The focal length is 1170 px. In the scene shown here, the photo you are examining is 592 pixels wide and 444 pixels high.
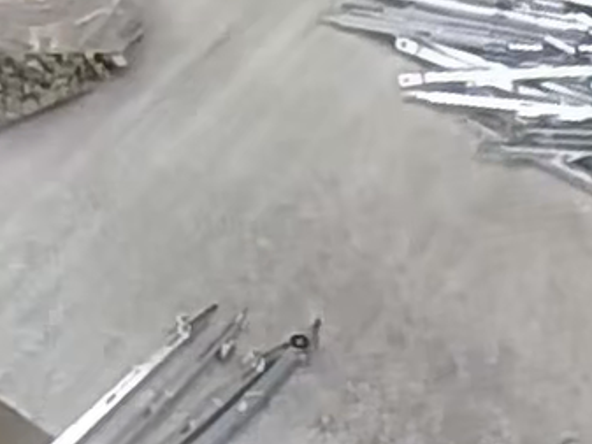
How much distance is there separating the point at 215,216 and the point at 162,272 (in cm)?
3.1

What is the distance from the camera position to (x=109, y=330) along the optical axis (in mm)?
378

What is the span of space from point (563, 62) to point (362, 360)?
15.1 centimetres

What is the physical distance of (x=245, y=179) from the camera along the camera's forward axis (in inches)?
16.59

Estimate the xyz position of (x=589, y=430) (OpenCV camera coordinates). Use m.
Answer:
(0.090, 0.065, 0.373)

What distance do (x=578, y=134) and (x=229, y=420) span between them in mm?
177

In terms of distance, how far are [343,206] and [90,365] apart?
0.360 ft

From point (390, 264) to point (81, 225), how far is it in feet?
0.353

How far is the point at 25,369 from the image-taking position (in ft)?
1.196

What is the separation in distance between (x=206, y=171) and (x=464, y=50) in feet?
0.383

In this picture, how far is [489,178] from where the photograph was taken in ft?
1.431

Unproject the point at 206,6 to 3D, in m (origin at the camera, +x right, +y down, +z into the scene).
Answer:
(-0.036, -0.088, 0.473)

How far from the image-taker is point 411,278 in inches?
15.94

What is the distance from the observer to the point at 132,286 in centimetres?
38.8

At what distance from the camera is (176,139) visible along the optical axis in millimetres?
429

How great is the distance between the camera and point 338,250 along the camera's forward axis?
1.341 ft

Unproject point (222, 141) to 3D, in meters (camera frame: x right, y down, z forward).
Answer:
(-0.027, -0.030, 0.432)

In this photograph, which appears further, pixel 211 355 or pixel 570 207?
pixel 570 207

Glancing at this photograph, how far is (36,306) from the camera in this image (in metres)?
0.379
